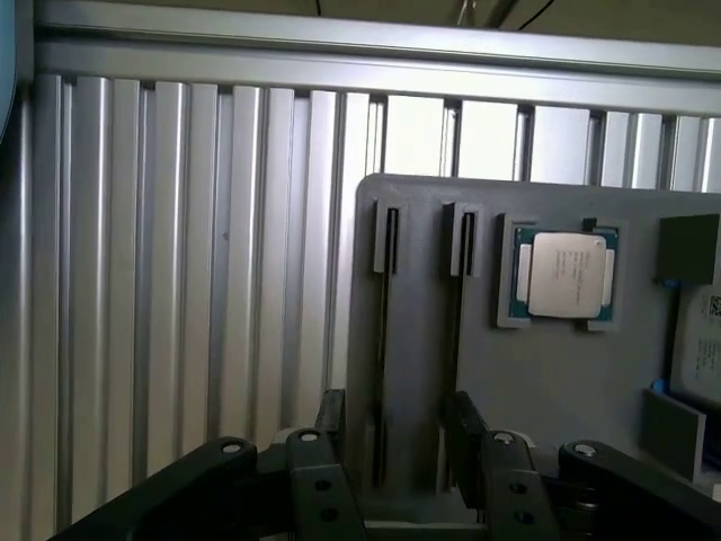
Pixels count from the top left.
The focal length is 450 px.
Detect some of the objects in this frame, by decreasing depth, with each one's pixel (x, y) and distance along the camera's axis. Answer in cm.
1. silver computer processor: [568, 271]; 22.1 cm
2. silver computer processor: [696, 355]; 21.8 cm

